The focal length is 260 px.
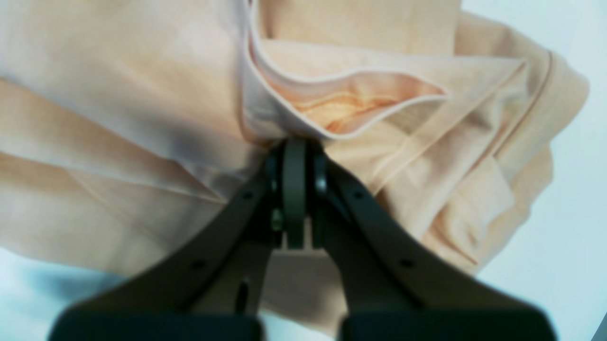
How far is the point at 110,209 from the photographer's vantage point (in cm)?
12.5

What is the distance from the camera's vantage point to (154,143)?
0.11 meters

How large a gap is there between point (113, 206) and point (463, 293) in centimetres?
14.4

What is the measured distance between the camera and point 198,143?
0.352ft

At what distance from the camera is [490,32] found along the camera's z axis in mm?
154

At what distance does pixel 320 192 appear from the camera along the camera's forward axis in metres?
0.09

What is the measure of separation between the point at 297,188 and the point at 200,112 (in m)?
0.05

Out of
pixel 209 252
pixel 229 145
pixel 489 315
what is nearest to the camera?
pixel 489 315

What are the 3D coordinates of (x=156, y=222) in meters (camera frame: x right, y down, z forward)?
(-0.072, 0.025, 0.127)

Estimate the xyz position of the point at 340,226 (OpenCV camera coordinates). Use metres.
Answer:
(0.011, 0.017, 0.080)

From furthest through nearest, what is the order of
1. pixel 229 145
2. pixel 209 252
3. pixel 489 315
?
pixel 229 145, pixel 209 252, pixel 489 315

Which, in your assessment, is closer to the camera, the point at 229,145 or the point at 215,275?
the point at 215,275

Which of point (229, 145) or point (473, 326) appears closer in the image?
point (473, 326)

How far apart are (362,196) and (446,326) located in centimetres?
4.6

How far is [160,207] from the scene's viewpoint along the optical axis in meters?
0.13

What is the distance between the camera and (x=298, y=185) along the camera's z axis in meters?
0.09

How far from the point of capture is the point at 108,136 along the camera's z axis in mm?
116

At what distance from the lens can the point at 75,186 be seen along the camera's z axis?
0.409 ft

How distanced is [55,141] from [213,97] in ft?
0.23

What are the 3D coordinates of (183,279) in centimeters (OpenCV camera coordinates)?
(-2.4, 2.2, 5.2)

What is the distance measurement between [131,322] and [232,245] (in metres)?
0.03

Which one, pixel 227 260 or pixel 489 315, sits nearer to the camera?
pixel 489 315
